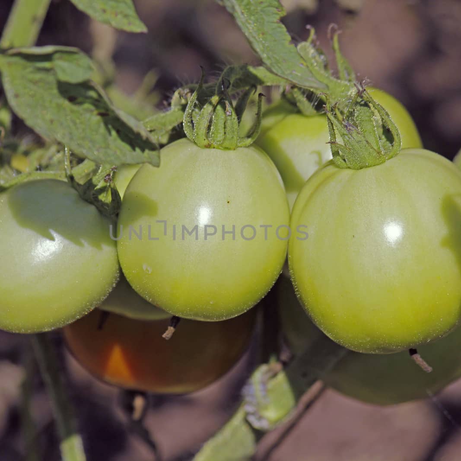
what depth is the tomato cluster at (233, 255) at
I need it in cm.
24.5 cm.
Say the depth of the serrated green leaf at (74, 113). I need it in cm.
22.5 cm.
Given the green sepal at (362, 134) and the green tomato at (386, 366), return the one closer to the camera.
The green sepal.
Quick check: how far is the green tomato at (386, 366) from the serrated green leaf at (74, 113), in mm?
138 mm.
